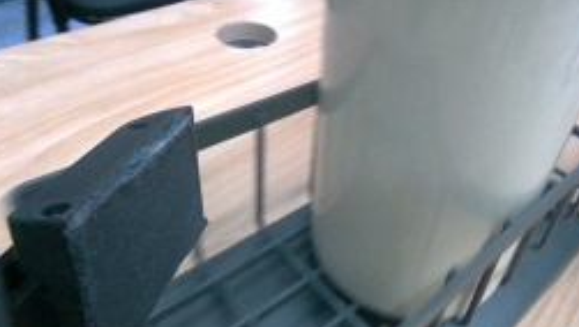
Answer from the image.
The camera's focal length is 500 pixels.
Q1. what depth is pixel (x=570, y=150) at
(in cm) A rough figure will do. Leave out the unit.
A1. 32

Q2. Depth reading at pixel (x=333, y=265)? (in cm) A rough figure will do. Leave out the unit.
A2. 18

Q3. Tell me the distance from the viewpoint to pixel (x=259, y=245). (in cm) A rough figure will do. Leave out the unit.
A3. 20

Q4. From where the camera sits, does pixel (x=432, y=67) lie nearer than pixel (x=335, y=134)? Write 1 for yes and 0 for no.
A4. 1

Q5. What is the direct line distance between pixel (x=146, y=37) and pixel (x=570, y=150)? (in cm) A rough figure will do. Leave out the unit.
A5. 34

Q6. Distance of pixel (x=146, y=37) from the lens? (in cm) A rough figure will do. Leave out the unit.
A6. 42

